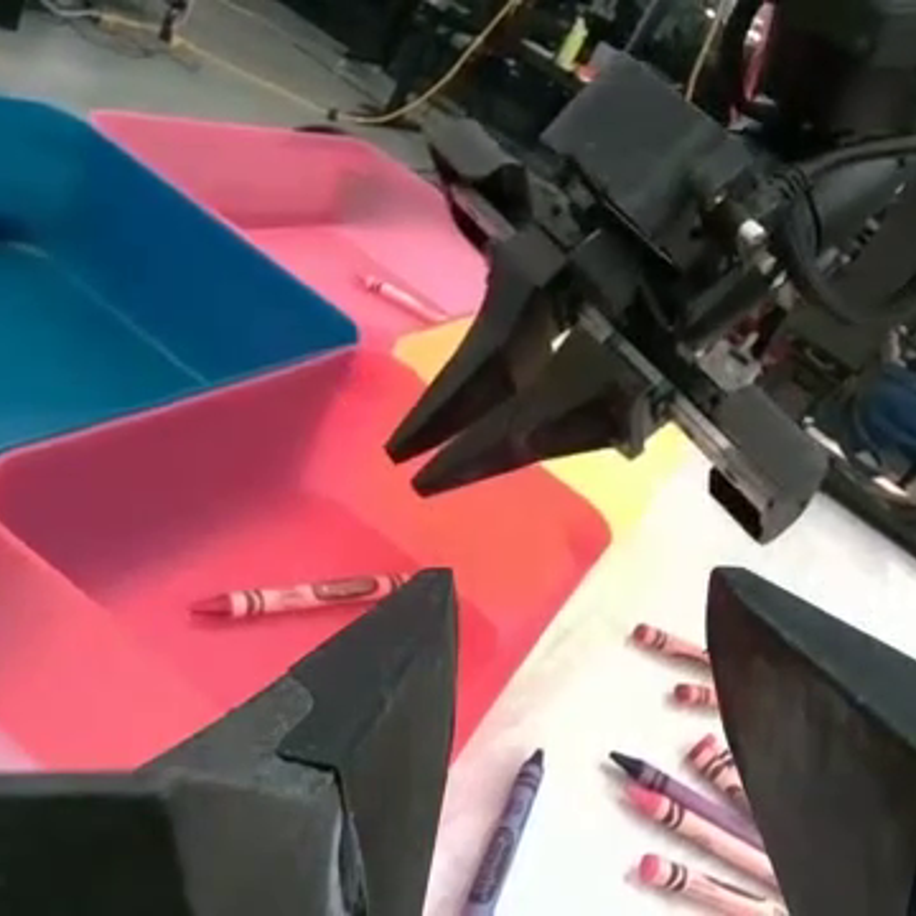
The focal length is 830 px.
Q: If you faced the camera, which of your ears, right or left, would be nearer to the red crayon at pixel [665, 645]?
A: left
Q: Suppose the image is mirrored top-to-bottom; is the dark blue crayon at pixel [525, 790] then positioned lower in it than the red crayon at pixel [665, 645]?
A: no
Q: If the pink-red crayon at pixel [354, 586] and the red crayon at pixel [665, 645] traded places, would the pink-red crayon at pixel [354, 586] end up to the right or left of the red crayon at pixel [665, 645]?
A: right
Q: If the arm picks up the pink-red crayon at pixel [354, 586] and sets it down on the dark blue crayon at pixel [525, 790], is its sideways motion in the image rightward?
A: yes
Q: When handing tools across in bottom-to-top image order, which of the red crayon at pixel [665, 645] or the dark blue crayon at pixel [525, 790] passes over first?
A: the dark blue crayon
